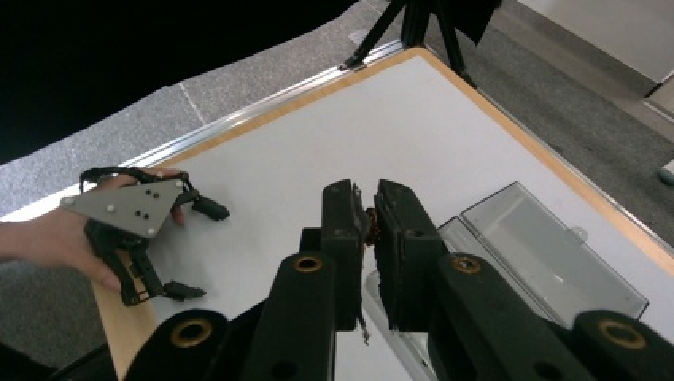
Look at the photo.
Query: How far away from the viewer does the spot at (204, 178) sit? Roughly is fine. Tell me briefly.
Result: The spot at (204, 178) sits 18 in from the camera.
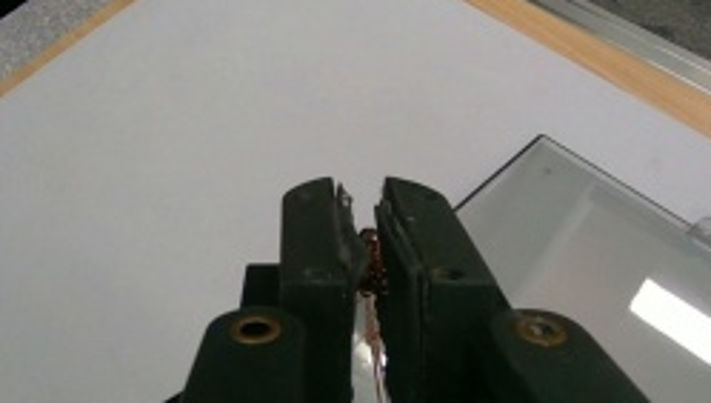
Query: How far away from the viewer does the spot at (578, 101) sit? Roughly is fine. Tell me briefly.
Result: The spot at (578, 101) sits 14 in from the camera.
